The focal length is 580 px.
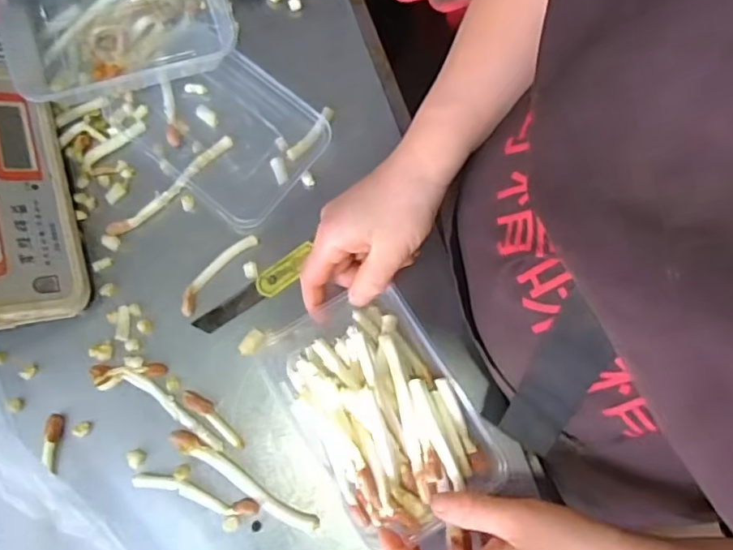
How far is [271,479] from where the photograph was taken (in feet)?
1.365

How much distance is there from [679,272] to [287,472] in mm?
319

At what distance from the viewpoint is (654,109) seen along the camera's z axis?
19.4 centimetres

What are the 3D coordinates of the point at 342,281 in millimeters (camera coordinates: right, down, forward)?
(-18, 4, 417)

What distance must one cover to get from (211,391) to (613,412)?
279 mm

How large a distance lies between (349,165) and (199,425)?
0.235m

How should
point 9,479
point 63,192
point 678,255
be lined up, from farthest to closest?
point 63,192 → point 9,479 → point 678,255

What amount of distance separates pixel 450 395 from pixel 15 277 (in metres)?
0.317

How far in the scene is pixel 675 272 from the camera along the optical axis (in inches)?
7.26

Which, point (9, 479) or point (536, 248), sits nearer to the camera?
point (536, 248)

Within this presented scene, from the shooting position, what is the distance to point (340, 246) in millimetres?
371

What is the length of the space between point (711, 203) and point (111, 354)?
1.306 feet

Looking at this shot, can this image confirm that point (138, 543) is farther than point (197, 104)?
No

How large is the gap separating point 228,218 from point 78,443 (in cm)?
20.6

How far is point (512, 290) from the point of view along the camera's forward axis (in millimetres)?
326

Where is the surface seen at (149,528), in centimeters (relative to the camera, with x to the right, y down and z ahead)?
(-15.6, 18.2, 40.4)

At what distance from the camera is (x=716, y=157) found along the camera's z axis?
180 mm

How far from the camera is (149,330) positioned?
434 millimetres

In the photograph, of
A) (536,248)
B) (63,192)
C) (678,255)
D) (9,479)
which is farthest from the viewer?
(63,192)

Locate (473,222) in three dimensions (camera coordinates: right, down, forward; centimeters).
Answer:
(6.6, -3.2, 36.3)

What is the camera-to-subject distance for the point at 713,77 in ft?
0.586

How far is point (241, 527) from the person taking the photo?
40.6 centimetres

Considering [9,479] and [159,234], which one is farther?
[159,234]
